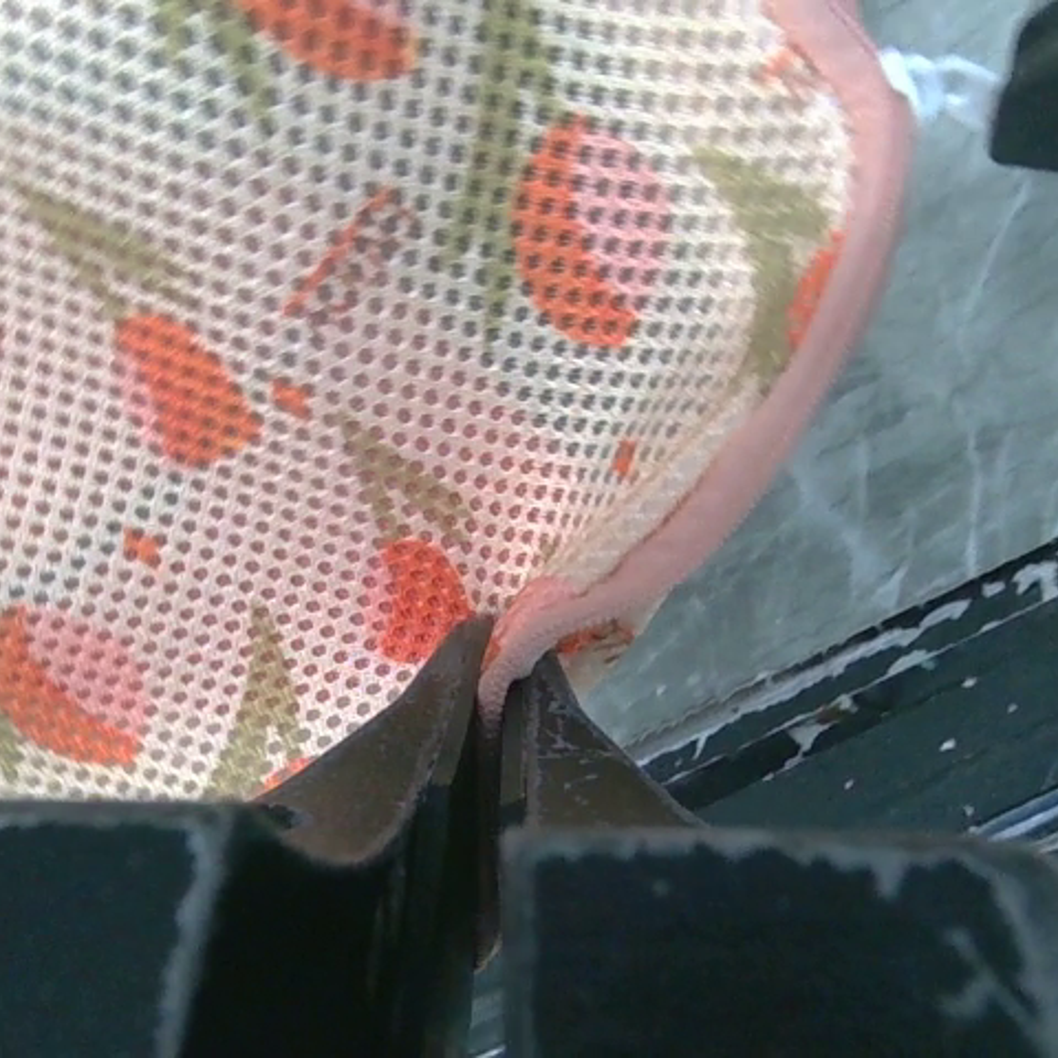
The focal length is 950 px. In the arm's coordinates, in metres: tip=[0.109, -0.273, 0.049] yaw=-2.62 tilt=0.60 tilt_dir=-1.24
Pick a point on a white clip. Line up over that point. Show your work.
White clip: at (953, 87)
Going straight down, the gripper lands at: (504, 641)
Offset right in the picture ≈ 0.085 m
Offset up in the picture ≈ 0.088 m
Picture right, in the arm's axes = (cos(yaw), sin(yaw)) = (cos(-2.62), sin(-2.62)) = (-0.867, -0.498)
Picture up, in the arm's axes = (-sin(yaw), cos(yaw)) = (0.498, -0.867)
Move = offset right × picture right + offset up × picture up = 0.085 × (-0.867, -0.498) + 0.088 × (0.498, -0.867) = (-0.030, -0.119) m
Target = tip + move = (0.109, -0.273) + (-0.030, -0.119) = (0.079, -0.392) m
Length of the move = √((-0.030)² + (-0.119)²) = 0.123 m
Lined up before the move (within 0.02 m)? 0.123 ≥ 0.02, so no
